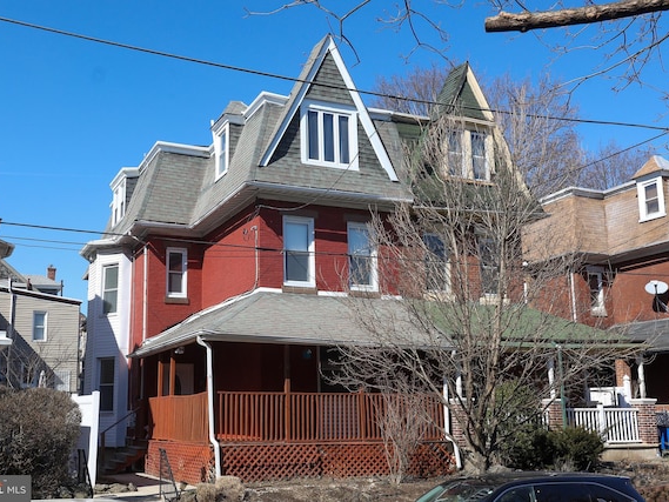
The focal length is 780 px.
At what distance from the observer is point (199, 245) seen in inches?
978

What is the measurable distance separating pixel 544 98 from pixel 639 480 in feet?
30.4

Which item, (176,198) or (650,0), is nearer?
(650,0)

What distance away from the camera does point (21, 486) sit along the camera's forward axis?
1281 cm

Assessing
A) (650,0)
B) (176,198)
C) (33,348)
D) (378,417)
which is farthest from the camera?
(33,348)

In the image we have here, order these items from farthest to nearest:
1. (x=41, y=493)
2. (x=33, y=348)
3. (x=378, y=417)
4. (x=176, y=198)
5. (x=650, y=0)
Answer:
(x=33, y=348), (x=176, y=198), (x=378, y=417), (x=41, y=493), (x=650, y=0)

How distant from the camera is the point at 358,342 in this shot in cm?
1741

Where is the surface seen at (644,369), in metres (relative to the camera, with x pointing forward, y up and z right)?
(29.40, -4.45, 11.62)

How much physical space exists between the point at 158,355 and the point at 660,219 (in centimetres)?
1916

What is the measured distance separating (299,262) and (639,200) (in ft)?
53.0

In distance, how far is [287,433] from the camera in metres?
17.6

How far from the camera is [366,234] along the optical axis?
2156 centimetres

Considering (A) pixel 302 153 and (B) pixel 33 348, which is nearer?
(A) pixel 302 153

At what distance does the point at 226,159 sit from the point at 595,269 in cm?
1644

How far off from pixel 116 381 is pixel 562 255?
50.6 feet

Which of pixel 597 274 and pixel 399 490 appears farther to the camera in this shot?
pixel 597 274

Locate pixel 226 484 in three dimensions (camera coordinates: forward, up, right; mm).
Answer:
(15297, -4585, -2120)

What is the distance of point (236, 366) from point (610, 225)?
18658 millimetres

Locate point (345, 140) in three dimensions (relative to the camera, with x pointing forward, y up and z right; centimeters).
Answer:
(2200, 311, 30)

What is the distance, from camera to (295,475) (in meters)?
17.4

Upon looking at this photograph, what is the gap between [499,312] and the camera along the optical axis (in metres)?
14.1

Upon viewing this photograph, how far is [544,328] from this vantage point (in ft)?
52.1

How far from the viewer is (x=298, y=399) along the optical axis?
18.2m
